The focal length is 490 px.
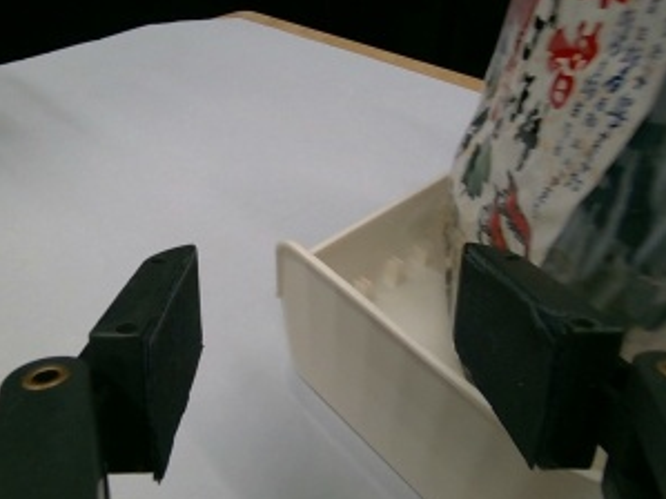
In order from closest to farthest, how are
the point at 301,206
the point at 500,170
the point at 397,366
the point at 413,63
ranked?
the point at 397,366
the point at 500,170
the point at 301,206
the point at 413,63

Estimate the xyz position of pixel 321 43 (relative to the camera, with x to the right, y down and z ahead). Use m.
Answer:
(-0.015, -0.256, 0.599)

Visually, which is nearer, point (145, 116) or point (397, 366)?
point (397, 366)

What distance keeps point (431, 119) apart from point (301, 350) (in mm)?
306

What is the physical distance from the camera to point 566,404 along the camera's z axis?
0.247 feet

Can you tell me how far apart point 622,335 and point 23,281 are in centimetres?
30.5

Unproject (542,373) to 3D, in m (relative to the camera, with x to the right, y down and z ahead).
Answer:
(0.031, 0.019, 0.076)

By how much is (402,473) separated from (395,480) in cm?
1.1

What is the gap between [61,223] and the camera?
31.7 centimetres

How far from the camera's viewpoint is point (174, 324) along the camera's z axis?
79mm

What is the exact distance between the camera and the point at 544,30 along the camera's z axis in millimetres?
170

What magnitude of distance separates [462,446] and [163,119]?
0.389 meters

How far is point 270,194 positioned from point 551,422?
293 mm

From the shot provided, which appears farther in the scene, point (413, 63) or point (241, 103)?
point (413, 63)

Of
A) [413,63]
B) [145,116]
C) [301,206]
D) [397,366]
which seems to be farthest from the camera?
[413,63]

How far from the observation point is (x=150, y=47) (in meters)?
0.575

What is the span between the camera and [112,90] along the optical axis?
0.480m

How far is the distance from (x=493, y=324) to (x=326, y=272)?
0.076m

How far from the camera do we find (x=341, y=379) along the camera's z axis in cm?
19.3

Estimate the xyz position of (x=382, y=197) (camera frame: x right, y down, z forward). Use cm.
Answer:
(3.4, -3.8, 35.4)

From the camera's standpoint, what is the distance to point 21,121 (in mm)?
425

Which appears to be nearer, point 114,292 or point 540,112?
point 540,112

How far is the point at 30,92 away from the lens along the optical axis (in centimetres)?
47.2
